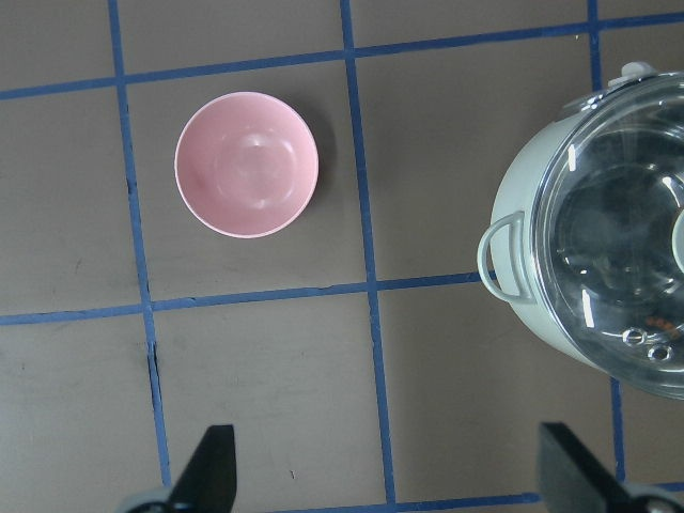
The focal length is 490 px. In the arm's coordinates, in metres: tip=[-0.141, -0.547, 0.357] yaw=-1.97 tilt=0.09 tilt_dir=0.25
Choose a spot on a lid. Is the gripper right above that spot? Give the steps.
Lid: pixel (609, 203)
Where the gripper would land: (375, 301)
Gap right in the picture ≈ 0.212 m
Gap up in the picture ≈ 0.095 m
Picture right, in the arm's axes = (cos(yaw), sin(yaw)) = (cos(-1.97), sin(-1.97)) = (-0.389, -0.921)
Picture up, in the arm's axes = (-sin(yaw), cos(yaw)) = (0.921, -0.389)
Move = gap right × picture right + gap up × picture up = 0.212 × (-0.389, -0.921) + 0.095 × (0.921, -0.389) = (0.005, -0.232) m
Goal = tip + move = (-0.141, -0.547) + (0.005, -0.232) = (-0.136, -0.779) m
Length of the move = √(0.005² + (-0.232)²) = 0.232 m
Lined up (within 0.02 m)? 0.232 ≥ 0.02, so no
